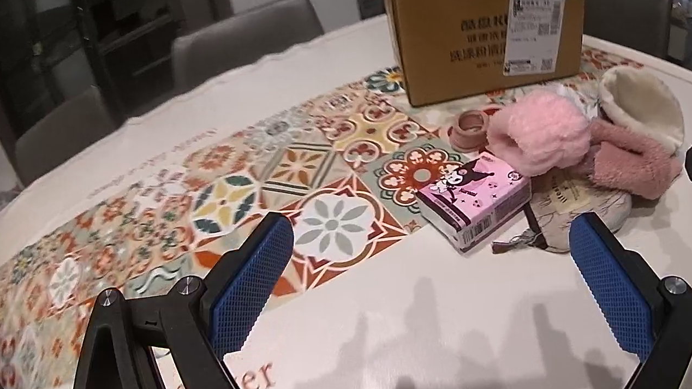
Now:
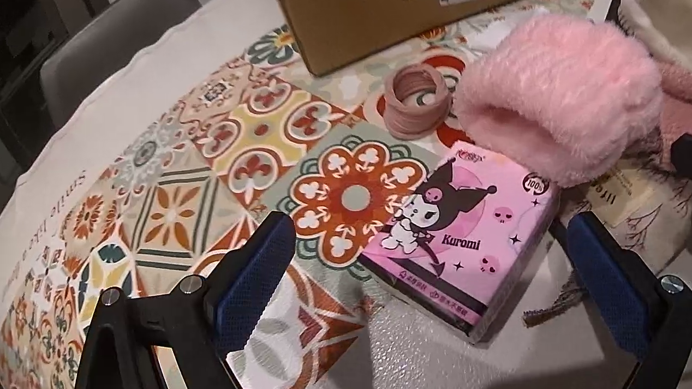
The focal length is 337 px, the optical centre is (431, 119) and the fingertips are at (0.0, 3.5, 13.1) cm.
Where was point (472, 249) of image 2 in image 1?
[472, 195]
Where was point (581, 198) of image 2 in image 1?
[546, 195]
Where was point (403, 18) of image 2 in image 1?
[476, 80]
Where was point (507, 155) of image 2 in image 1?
[505, 161]
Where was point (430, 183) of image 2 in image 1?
[462, 167]
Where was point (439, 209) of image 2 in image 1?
[462, 178]
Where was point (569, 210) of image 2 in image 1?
[538, 201]
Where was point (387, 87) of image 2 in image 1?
[456, 120]
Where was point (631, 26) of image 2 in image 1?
[599, 101]
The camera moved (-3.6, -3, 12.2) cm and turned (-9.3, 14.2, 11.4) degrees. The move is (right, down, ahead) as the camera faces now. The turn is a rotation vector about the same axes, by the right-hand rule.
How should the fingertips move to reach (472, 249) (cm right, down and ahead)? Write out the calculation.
Same point in image 1: (472, 195)
Lens distortion: small
With the camera's turn undone = (472, 195) rotated by (9.3, -14.2, -11.4) degrees = (397, 138)
Shift in y = 138 - 249 = -111 px
Pixels from centre = 138 - 119 = 19 px
Depth = (focal length × move down - pixels from centre × move ahead) / shift = (337 × (-3) - 19 × 12.2) / (-111) = (-1011 - 231.8) / (-111) = -1242.8 / (-111) = 11.2 cm
Right of the camera ≈ 1.4 cm
Down from the camera ≈ 4.6 cm
Offset = (right, down, depth) - fingertips = (1.4, 4.6, 11.2) - (0.0, 3.5, 13.1) = (1.4, 1.1, -1.9) cm
Is that point where the fingertips would close? yes
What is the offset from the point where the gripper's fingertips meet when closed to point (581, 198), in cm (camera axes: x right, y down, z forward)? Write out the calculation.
Same point in image 1: (546, 195)
Lens distortion: large, but it has little effect on this depth
With the camera's turn undone = (546, 195) rotated by (9.3, -14.2, -11.4) degrees = (464, 122)
Shift in x = 464 - 581 = -117 px
Pixels from centre = 464 - 431 = 33 px
Depth = (focal length × move right - pixels from centre × move ahead) / shift = (337 × (-3.6) - 33 × 12.2) / (-117) = (-1213.2 - 402.6) / (-117) = -1615.8 / (-117) = 13.8 cm
Right of the camera ≈ 6.8 cm
Down from the camera ≈ 3.5 cm
Offset = (right, down, depth) - fingertips = (6.8, 3.5, 13.8) - (0.0, 3.5, 13.1) = (6.8, 0.0, 0.7) cm
Is that point where the fingertips would close? no
